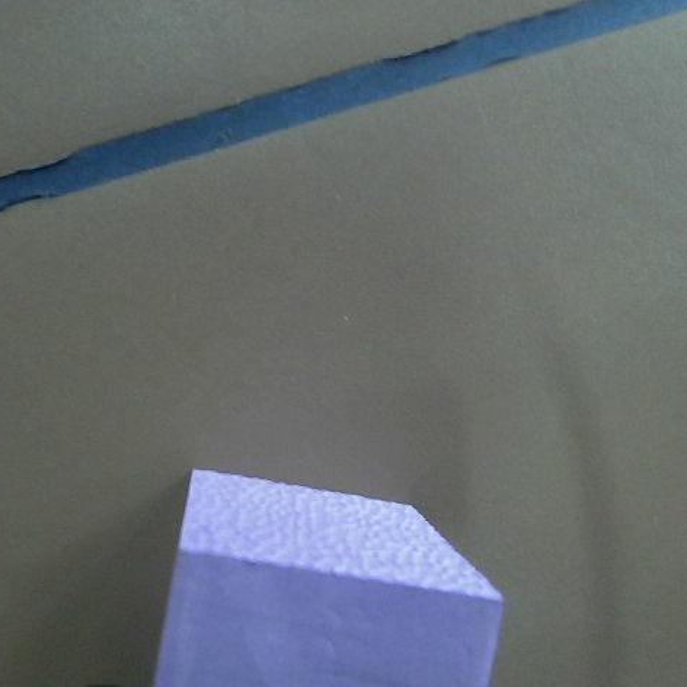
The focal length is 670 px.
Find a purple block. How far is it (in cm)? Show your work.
Pixel: (304, 585)
Edge pixels: (174, 577), (499, 628)
Apparent size = √((499 - 174)² + (628 - 577)²) = 329 px
Real size ≈ 6.1 cm
Depth = focal length · real size / apparent size = 670 · 6.1 / 329 = 12.4 cm
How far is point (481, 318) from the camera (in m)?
0.19
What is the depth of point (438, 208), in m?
0.19
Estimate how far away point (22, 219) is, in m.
0.18
